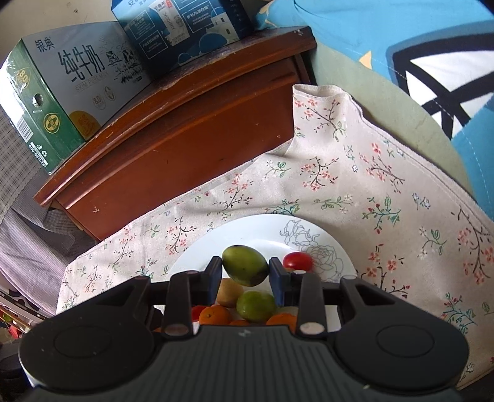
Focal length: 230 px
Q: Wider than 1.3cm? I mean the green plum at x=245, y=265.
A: yes
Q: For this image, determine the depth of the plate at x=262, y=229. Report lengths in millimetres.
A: 246mm
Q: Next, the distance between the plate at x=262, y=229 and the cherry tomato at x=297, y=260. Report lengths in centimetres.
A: 6.4cm
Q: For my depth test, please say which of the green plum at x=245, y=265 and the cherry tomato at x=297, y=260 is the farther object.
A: the cherry tomato
